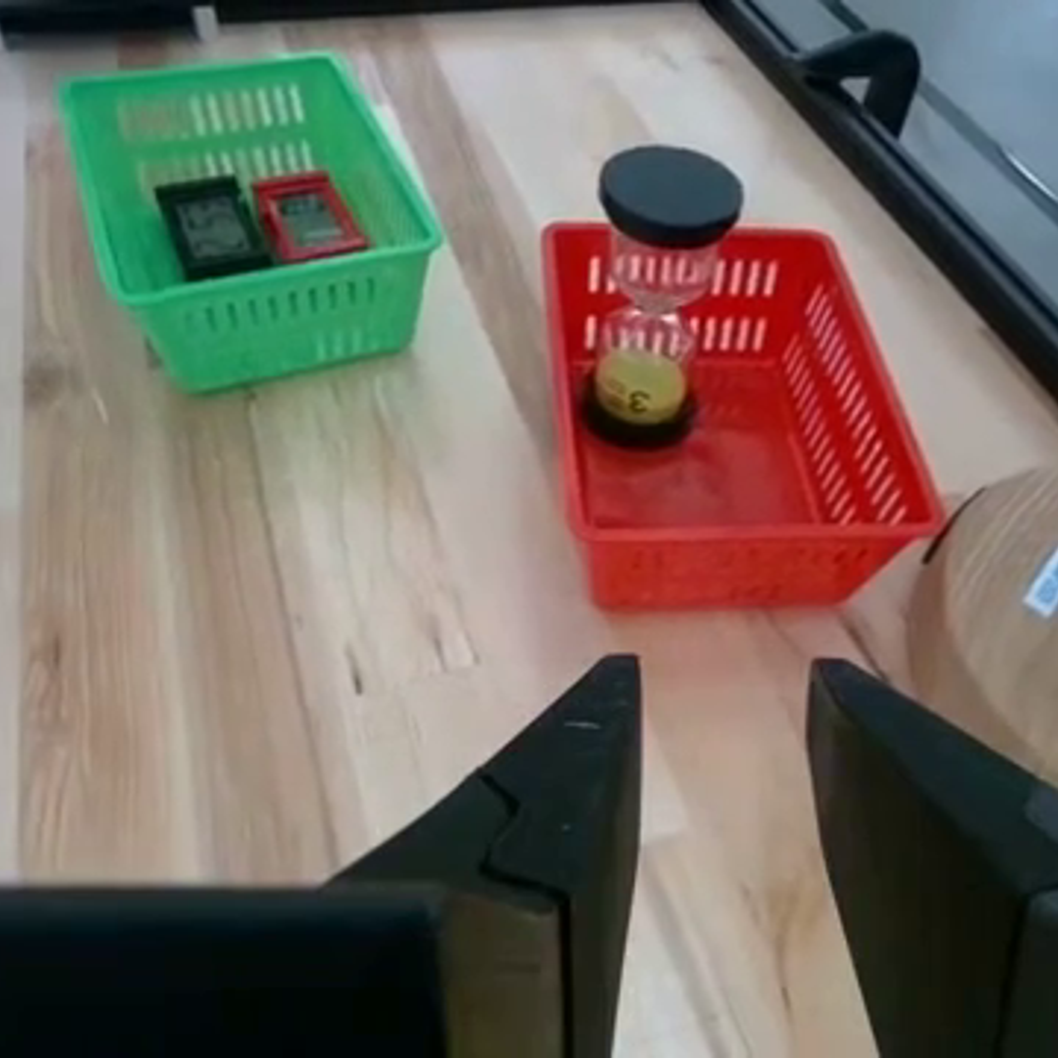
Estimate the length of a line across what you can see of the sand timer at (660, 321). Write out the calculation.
Actual size ~ 10.6 cm
Edge pixels: (651, 444), (674, 148)
Size in the image = sqrt((674 - 651)**2 + (444 - 148)**2) = 297 px
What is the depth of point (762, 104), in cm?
55.7
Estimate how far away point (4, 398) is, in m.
0.348
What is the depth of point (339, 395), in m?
0.369
